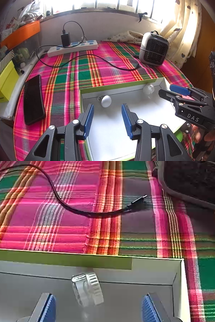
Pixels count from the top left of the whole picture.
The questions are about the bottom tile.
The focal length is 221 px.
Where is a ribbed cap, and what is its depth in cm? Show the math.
Pixel: (88, 289)
Edges: (74, 294), (100, 286)
Size in pixels = √((100 − 74)² + (294 − 286)²) = 27 px
True size ≈ 1.9 cm
Depth = focal length × true size ÷ size in pixels = 221 × 1.9 ÷ 27 = 15.6 cm
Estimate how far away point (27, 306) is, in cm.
17.1
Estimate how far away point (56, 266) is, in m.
0.174
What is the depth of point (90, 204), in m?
0.252
